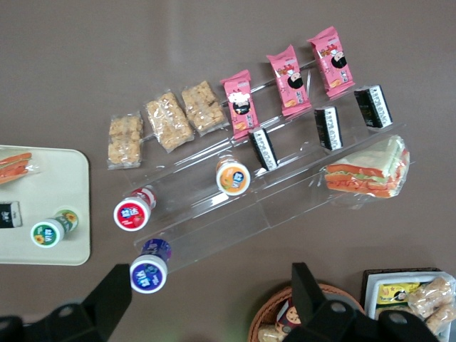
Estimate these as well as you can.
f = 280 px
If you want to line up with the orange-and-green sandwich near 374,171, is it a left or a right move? right
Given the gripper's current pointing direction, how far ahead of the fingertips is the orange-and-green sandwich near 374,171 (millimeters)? 235 millimetres
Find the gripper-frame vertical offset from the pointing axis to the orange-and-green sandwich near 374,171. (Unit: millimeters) up 24 millimetres
